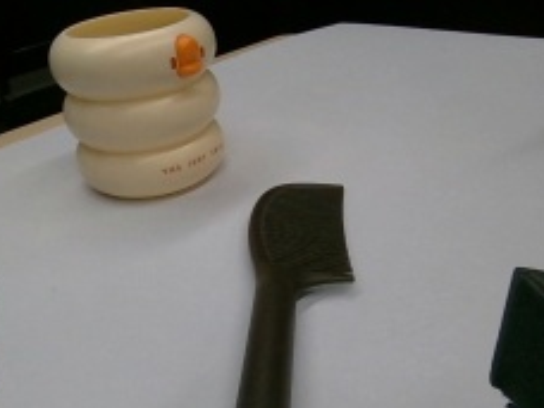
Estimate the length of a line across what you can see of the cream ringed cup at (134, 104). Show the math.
Real span: about 9.5 cm
Edge pixels: (65, 116), (218, 91)
Apparent span = sqrt((218 - 65)^2 + (116 - 91)^2) = 155 px
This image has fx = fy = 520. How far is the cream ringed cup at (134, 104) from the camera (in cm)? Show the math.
Depth = focal length * real span / apparent span = 520 * 9.5 / 155 = 31.9 cm
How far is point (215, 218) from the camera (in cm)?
30.3
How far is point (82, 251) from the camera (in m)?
0.290
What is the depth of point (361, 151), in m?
0.356
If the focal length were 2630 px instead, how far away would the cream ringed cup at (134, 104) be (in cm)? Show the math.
Depth = focal length * real span / apparent span = 2630 * 9.5 / 155 = 161.2 cm
